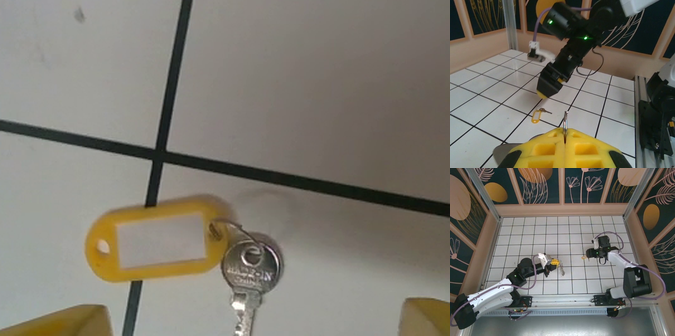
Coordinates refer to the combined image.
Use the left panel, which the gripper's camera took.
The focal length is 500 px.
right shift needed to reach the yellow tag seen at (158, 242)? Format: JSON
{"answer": false}
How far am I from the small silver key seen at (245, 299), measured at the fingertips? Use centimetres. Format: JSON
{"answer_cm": 5.9}
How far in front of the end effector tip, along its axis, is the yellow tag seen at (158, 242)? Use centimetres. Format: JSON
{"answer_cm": 5.9}
